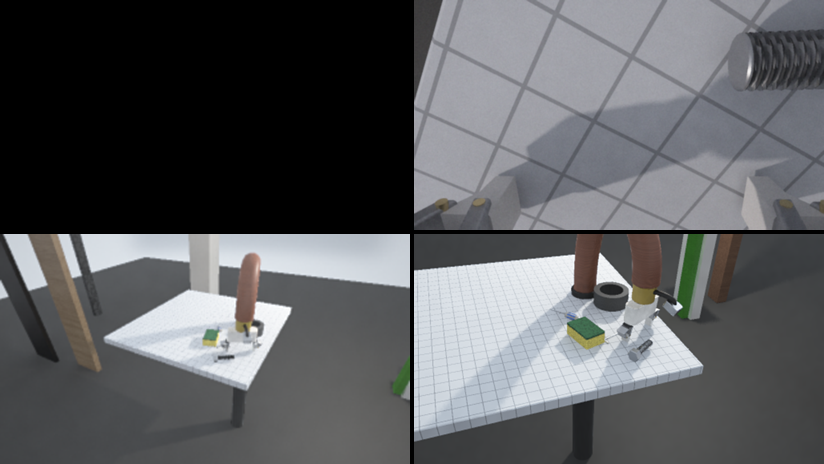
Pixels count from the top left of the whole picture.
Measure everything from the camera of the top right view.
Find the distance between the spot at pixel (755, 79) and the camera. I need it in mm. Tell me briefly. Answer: 90 mm from the camera.
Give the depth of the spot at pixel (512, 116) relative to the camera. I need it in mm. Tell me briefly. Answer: The camera is 123 mm from the spot at pixel (512, 116).
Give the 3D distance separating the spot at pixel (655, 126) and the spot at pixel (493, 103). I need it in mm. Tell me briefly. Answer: 69 mm
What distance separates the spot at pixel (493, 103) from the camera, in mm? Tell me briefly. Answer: 120 mm from the camera.
